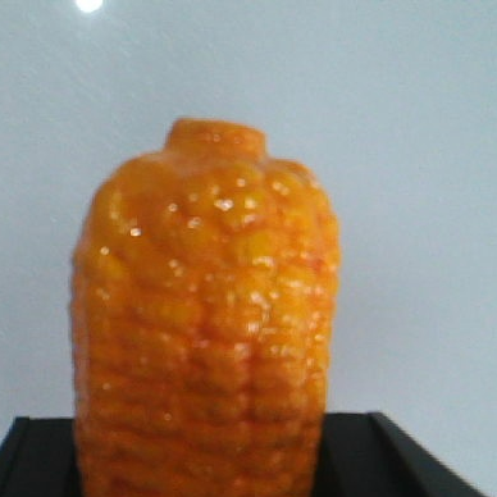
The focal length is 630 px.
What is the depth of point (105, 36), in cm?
20.0
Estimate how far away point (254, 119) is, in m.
0.20
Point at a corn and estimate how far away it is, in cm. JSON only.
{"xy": [206, 281], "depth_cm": 8.6}
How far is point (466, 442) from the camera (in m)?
0.19
